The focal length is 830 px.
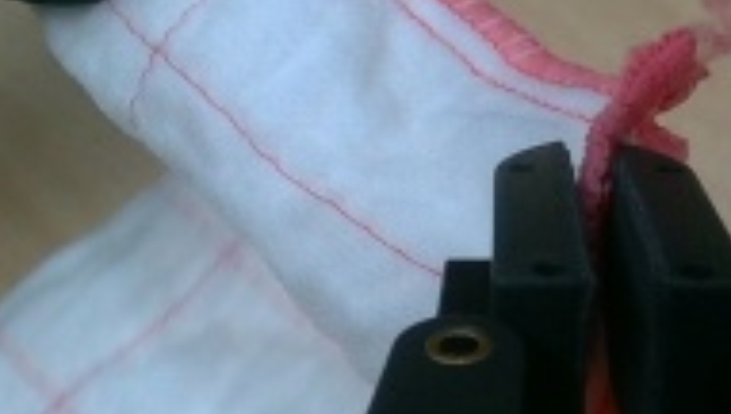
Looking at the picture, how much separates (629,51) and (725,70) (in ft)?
0.09

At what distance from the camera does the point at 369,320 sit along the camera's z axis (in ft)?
0.37

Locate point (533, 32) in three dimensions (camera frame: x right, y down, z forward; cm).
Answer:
(4.7, -4.9, 22.7)

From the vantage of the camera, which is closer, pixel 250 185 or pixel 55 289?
pixel 250 185

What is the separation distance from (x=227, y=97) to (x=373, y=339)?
46 millimetres

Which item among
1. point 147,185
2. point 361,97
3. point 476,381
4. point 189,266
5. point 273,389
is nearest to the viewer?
point 476,381

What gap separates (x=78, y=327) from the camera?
0.20 m

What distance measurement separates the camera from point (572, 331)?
7.4cm

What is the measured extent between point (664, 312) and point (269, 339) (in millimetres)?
128

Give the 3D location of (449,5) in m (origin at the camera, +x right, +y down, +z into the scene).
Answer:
(0.013, -0.031, 0.129)

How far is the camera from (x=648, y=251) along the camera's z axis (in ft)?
0.25

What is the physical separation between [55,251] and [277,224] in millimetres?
116

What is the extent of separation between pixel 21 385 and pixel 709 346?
16.9 cm

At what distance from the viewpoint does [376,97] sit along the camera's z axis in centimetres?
12.2

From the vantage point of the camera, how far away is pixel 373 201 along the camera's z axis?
0.378ft

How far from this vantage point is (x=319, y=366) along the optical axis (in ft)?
0.60

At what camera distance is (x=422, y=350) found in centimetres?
7.1

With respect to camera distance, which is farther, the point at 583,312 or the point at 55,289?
the point at 55,289

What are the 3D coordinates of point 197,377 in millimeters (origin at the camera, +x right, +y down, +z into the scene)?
(-35, 37, 190)

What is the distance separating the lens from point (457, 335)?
2.88 inches

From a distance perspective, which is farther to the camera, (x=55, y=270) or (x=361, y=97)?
(x=55, y=270)

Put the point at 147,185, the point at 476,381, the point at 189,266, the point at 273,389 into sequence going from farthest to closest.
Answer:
the point at 147,185
the point at 189,266
the point at 273,389
the point at 476,381

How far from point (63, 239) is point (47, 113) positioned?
0.05 meters
